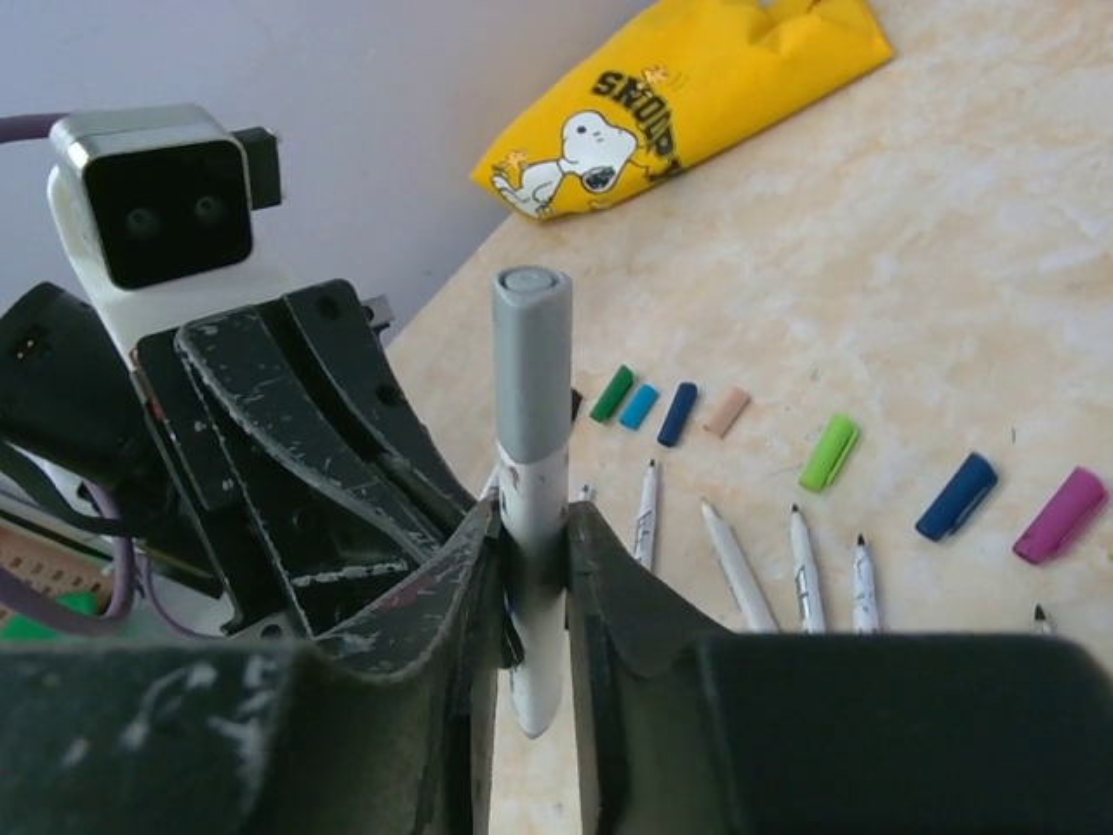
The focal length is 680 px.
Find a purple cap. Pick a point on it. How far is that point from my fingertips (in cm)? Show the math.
Where the fingertips would meet: pixel (539, 516), depth ~ 14.9 cm
Purple cap: pixel (1075, 503), depth ~ 25.9 cm
Forward = object depth - fingertip depth = 25.9 - 14.9 = 11.0 cm
Right of the fingertips ~ 20.4 cm
Down from the fingertips ~ 1.1 cm
Straight-line distance = sqrt(forward**2 + right**2 + down**2) = sqrt(11.0**2 + 20.4**2 + 1.1**2) = 23.2 cm
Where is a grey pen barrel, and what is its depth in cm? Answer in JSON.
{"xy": [531, 294], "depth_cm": 9.6}
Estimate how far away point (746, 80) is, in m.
0.515
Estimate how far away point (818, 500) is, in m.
0.338
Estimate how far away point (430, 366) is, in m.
0.684
